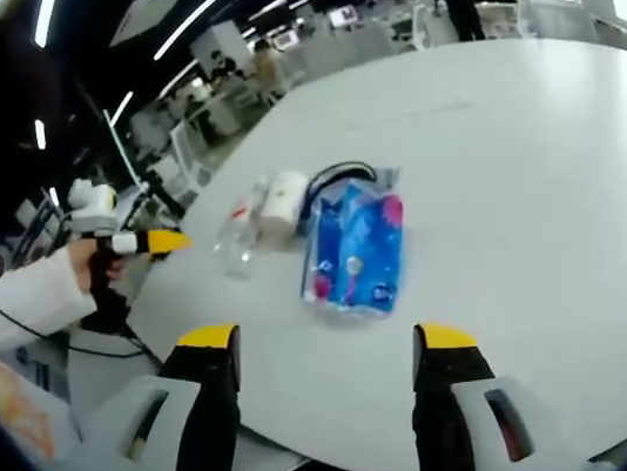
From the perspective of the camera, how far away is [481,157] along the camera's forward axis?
283 millimetres

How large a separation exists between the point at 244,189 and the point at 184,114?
14.747 ft

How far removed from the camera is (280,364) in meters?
0.25

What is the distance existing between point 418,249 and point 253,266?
240 mm

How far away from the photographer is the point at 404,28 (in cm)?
211.4

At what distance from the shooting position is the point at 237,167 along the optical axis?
0.68 meters

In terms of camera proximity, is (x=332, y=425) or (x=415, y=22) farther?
(x=415, y=22)

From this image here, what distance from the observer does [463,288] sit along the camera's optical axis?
0.20 m

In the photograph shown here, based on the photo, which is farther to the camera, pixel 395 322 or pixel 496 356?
pixel 395 322

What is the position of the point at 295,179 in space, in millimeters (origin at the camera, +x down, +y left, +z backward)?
(-81, 26, -350)

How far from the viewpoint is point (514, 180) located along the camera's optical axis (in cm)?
23.5

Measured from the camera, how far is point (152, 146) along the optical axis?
12.937 ft

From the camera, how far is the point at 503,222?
217 millimetres

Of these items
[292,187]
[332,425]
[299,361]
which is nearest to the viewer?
[332,425]

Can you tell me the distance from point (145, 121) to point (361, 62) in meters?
4.59

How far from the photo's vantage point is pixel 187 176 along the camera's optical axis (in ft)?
4.46

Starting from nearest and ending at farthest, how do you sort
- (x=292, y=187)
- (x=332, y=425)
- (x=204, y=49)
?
1. (x=332, y=425)
2. (x=292, y=187)
3. (x=204, y=49)

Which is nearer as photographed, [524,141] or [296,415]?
[296,415]

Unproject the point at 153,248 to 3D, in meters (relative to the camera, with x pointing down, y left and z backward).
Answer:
(0.019, 0.192, -0.253)

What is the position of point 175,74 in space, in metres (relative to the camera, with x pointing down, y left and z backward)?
(-2.952, 2.655, -3.416)

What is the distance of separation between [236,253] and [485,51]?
95.3 cm

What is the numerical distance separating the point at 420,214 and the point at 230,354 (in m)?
0.27

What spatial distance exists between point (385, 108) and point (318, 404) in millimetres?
566
